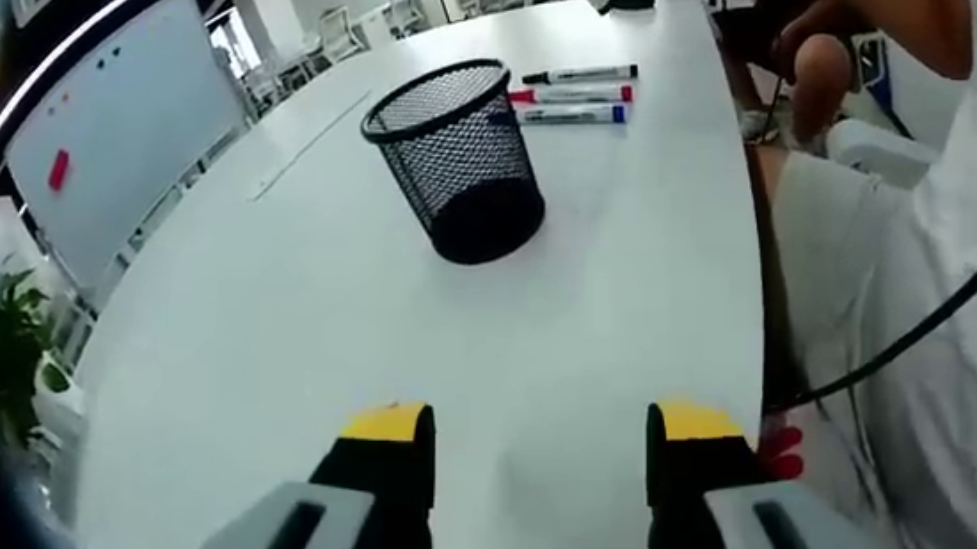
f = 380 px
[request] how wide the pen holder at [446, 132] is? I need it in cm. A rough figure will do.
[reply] approx. 7 cm
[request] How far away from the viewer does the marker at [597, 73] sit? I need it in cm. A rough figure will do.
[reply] approx. 38 cm
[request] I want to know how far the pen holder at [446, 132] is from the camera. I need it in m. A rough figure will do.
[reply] approx. 0.17 m
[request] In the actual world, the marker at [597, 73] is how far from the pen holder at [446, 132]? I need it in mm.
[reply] approx. 264 mm
